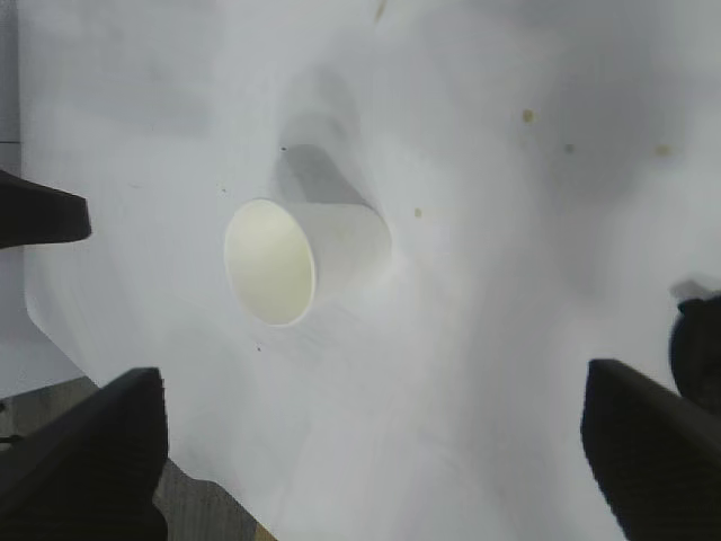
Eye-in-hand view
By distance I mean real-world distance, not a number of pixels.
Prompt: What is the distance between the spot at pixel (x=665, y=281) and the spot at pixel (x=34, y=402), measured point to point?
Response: They're about 2986 mm apart.

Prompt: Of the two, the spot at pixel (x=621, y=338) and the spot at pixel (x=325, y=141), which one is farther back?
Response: The spot at pixel (x=325, y=141), by depth.

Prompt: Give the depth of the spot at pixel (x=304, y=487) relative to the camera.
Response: Its depth is about 430 mm.

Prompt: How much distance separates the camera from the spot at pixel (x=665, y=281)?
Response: About 259 mm.

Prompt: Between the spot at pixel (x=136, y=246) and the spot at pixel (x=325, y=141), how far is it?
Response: roughly 261 mm

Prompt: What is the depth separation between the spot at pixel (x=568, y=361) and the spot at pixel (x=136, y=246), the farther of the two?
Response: It's 254 mm farther away.

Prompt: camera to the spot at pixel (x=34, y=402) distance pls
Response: Estimated at 2665 mm.

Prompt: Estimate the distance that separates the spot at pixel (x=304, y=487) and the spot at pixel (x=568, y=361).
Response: It's about 234 mm.

